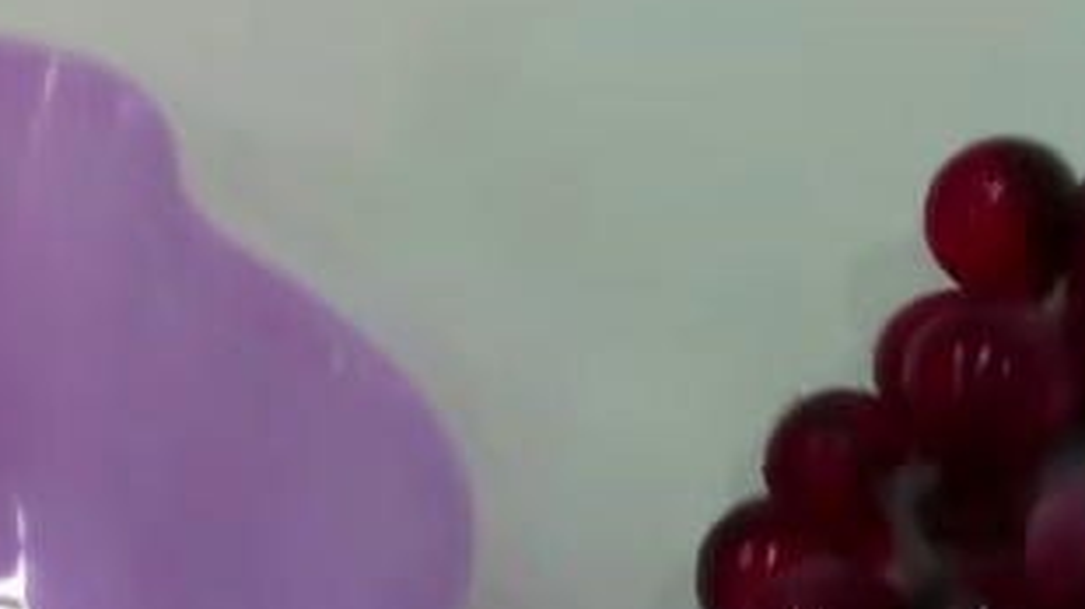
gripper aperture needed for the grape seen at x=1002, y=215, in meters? 0.017 m
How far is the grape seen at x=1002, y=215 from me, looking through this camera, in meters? 0.241 m
